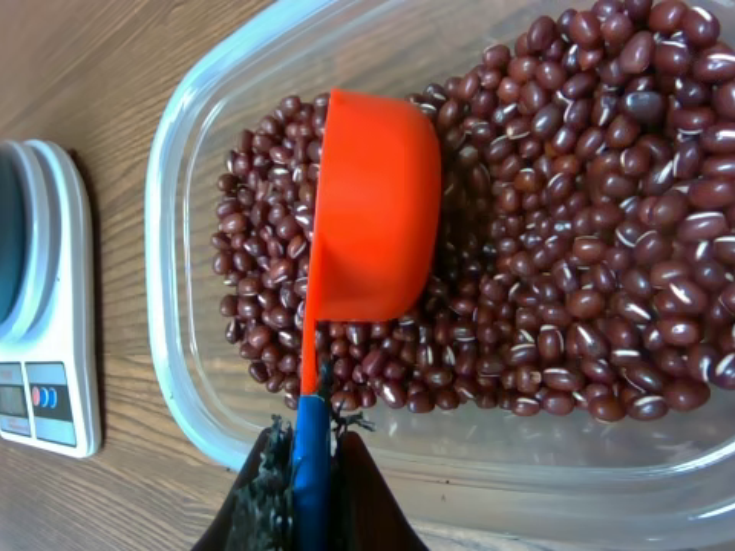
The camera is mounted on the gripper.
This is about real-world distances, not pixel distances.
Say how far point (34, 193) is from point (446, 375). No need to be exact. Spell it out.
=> twenty-nine centimetres
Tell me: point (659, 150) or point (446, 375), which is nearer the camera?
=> point (659, 150)
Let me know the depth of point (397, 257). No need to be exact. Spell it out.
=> twelve centimetres
